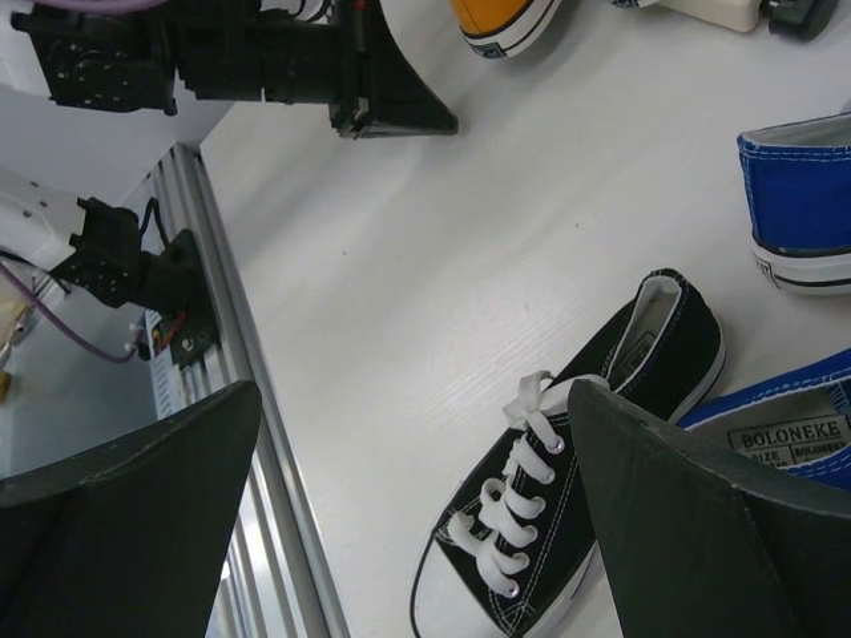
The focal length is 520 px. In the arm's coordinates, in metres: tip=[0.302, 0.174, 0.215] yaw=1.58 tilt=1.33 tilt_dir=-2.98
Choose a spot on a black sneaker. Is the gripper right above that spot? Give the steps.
Black sneaker: pixel (509, 550)
Going straight down, the gripper lands at: (561, 458)
Error right in the picture ≈ -0.037 m
Error up in the picture ≈ -0.042 m
Picture right, in the arm's axes = (cos(yaw), sin(yaw)) = (cos(1.58), sin(1.58)) = (-0.009, 1.000)
Picture up, in the arm's axes = (-sin(yaw), cos(yaw)) = (-1.000, -0.009)
Move = error right · picture right + error up · picture up = -0.037 · (-0.009, 1.000) + (-0.042) · (-1.000, -0.009) = (0.042, -0.037) m
New position = tip + move = (0.302, 0.174) + (0.042, -0.037) = (0.344, 0.137) m
Length of the move = √(0.042² + (-0.037)²) = 0.056 m
Lined up (within 0.02 m)? 0.056 ≥ 0.02, so no
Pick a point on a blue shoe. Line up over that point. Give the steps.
Blue shoe: pixel (795, 165)
Going straight down, the gripper lands at: (561, 458)
Error right in the picture ≈ 0.124 m
Error up in the picture ≈ 0.112 m
Picture right, in the arm's axes = (cos(yaw), sin(yaw)) = (cos(1.58), sin(1.58)) = (-0.009, 1.000)
Picture up, in the arm's axes = (-sin(yaw), cos(yaw)) = (-1.000, -0.009)
Move = error right · picture right + error up · picture up = 0.124 · (-0.009, 1.000) + 0.112 · (-1.000, -0.009) = (-0.113, 0.123) m
New position = tip + move = (0.302, 0.174) + (-0.113, 0.123) = (0.189, 0.297) m
Length of the move = √((-0.113)² + 0.123²) = 0.167 m
Lined up already (within 0.02 m)? 0.167 ≥ 0.02, so no
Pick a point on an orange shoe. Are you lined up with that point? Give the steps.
Orange shoe: pixel (497, 27)
Going straight down, the gripper lands at: (561, 458)
Error right in the picture ≈ -0.012 m
Error up in the picture ≈ 0.315 m
Picture right, in the arm's axes = (cos(yaw), sin(yaw)) = (cos(1.58), sin(1.58)) = (-0.009, 1.000)
Picture up, in the arm's axes = (-sin(yaw), cos(yaw)) = (-1.000, -0.009)
Move = error right · picture right + error up · picture up = -0.012 · (-0.009, 1.000) + 0.315 · (-1.000, -0.009) = (-0.315, -0.015) m
New position = tip + move = (0.302, 0.174) + (-0.315, -0.015) = (-0.013, 0.159) m
Length of the move = √((-0.315)² + (-0.015)²) = 0.315 m
Lined up (within 0.02 m)? 0.315 ≥ 0.02, so no
